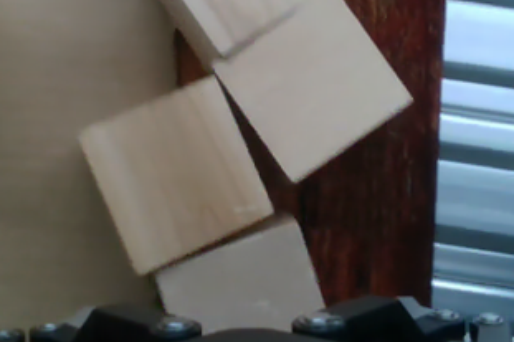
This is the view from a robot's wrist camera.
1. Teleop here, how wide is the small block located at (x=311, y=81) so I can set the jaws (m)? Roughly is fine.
0.06
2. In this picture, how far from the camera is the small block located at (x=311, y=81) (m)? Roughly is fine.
0.30
